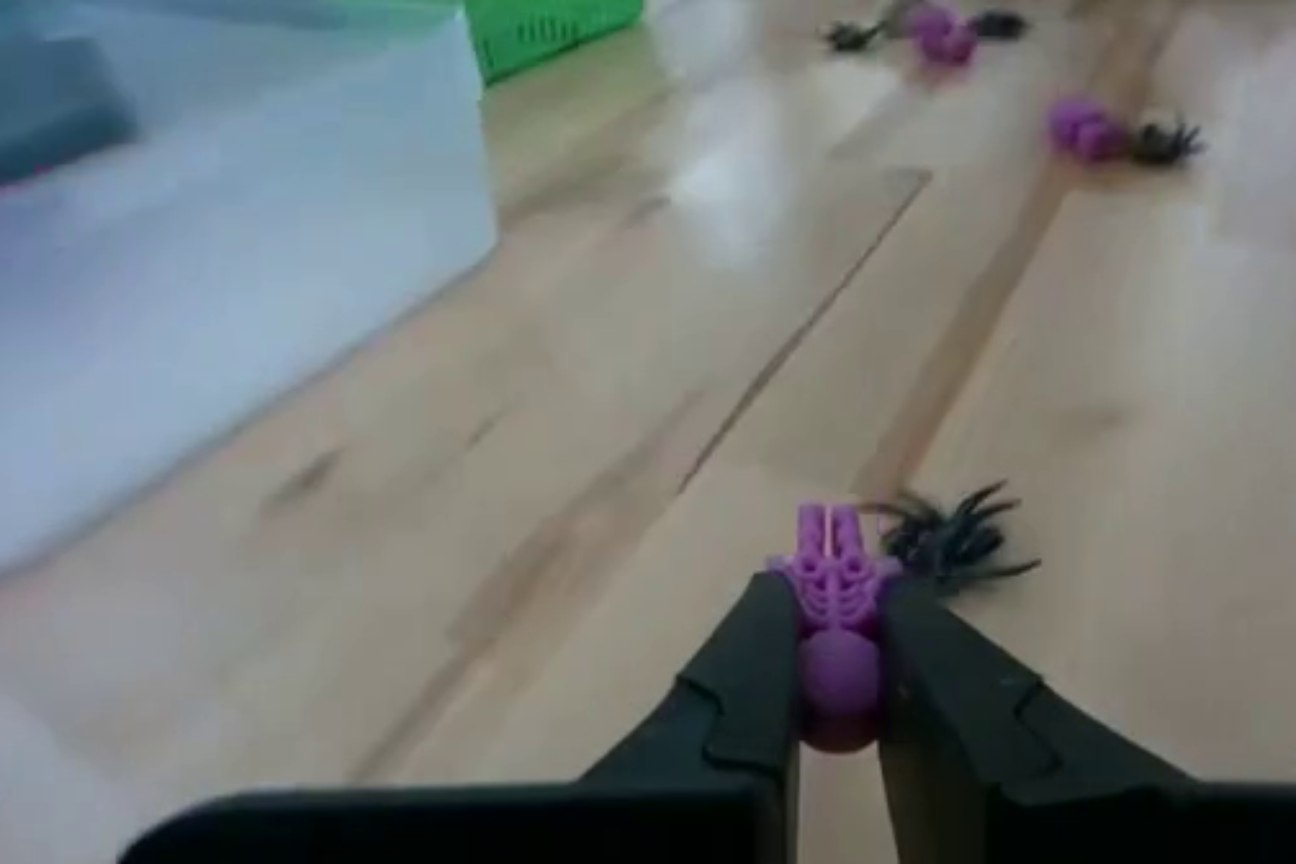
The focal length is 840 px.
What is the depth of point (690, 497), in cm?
17.6
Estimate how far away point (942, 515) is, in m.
0.16
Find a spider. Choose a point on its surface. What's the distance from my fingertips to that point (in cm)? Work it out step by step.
Where the fingertips would meet: pixel (838, 616), depth ≈ 11.0 cm
Spider: pixel (1161, 142), depth ≈ 27.6 cm
Ahead = object depth - fingertip depth = 27.6 - 11.0 = 16.6 cm
Right of the fingertips ≈ 12.4 cm
Down from the fingertips ≈ -12.9 cm
Straight-line distance = sqrt(ahead^2 + right^2 + down^2) = sqrt(16.6^2 + 12.4^2 + (-12.9)^2) = 24.4 cm
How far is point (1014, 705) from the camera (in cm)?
7.1
